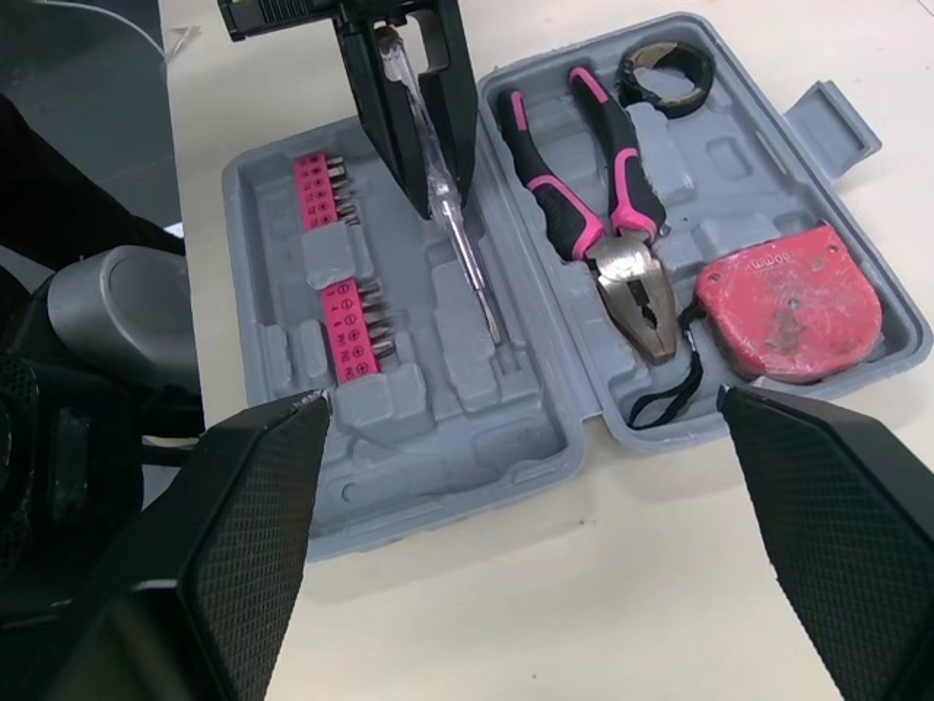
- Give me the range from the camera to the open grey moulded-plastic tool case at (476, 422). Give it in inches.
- 9 inches
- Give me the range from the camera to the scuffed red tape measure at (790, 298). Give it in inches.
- 8 inches
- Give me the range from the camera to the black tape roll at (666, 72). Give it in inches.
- 11 inches
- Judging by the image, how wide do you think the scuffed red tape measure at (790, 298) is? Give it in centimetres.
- 6 centimetres
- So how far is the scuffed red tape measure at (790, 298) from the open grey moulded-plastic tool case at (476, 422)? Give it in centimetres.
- 13 centimetres
